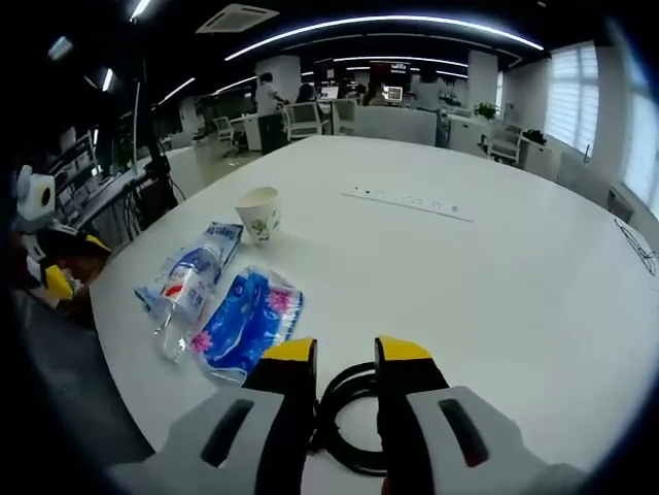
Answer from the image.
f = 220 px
What distance separates pixel (496, 94) from the camera? Tell me briefly. Answer: Maybe 339.4 centimeters.
The paper cup located at (257, 215) — depth? Tell me briefly. Answer: About 30.0 centimeters.
Give me the direct distance from pixel (399, 73) to the paper cup located at (257, 215). Tell me briefly. Answer: Straight line: 337.3 centimeters.
Report the point-to-point distance between pixel (383, 345) and pixel (496, 94). Answer in a sentence. Answer: It comes to 633.0 centimeters.
Which one is closer to the lens, pixel (470, 160) or pixel (383, 345), in this image? Answer in a sentence. Answer: Pixel (383, 345) is nearer the lens.
